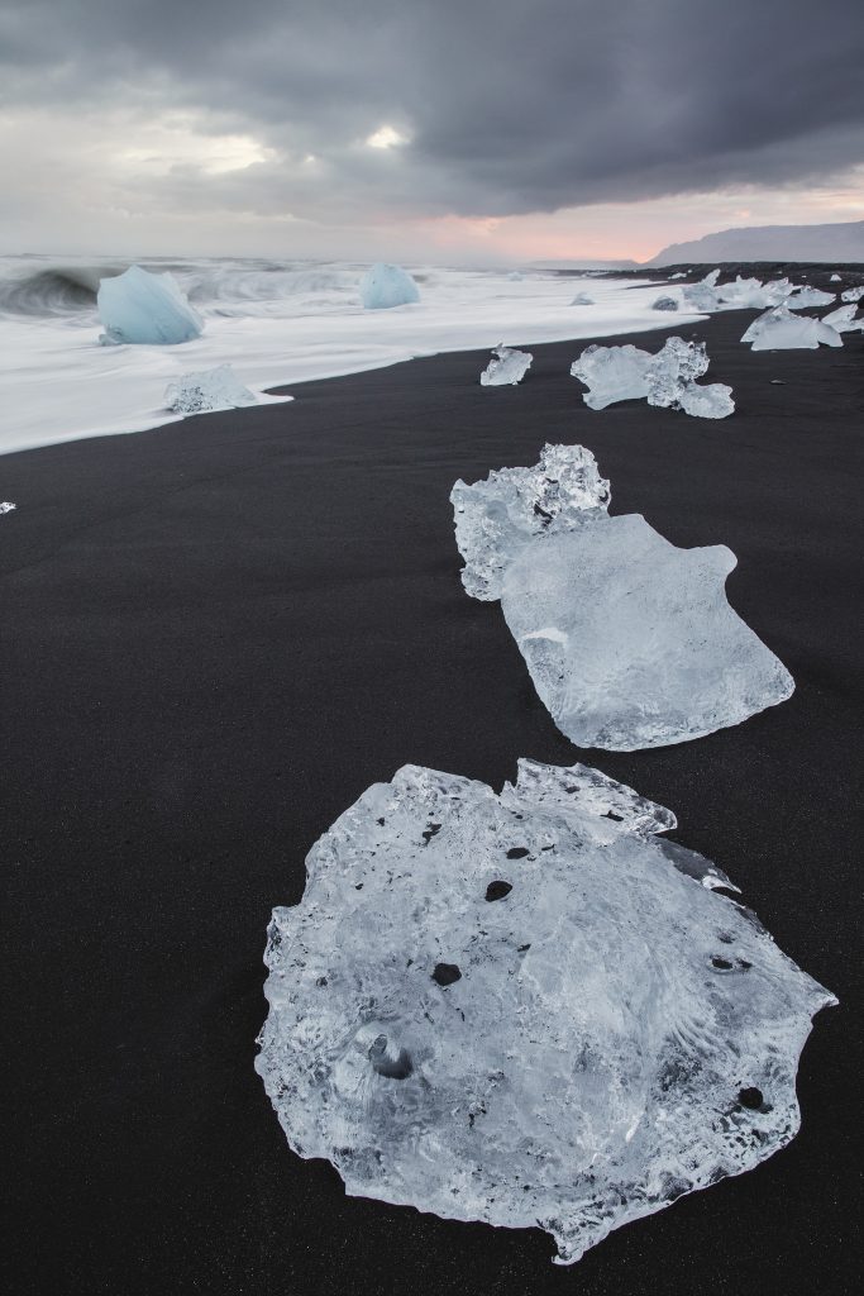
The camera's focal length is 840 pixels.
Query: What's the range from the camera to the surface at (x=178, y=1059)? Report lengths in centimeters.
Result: 124.1 cm
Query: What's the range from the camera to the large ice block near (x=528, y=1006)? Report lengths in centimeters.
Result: 113.5 cm
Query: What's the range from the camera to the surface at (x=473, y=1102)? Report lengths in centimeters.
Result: 109.3 cm
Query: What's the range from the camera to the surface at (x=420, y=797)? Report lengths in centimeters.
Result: 150.3 cm
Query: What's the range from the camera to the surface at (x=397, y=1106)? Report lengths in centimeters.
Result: 109.9 cm
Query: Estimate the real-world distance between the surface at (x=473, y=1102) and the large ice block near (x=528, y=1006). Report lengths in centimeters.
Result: 13.8 cm
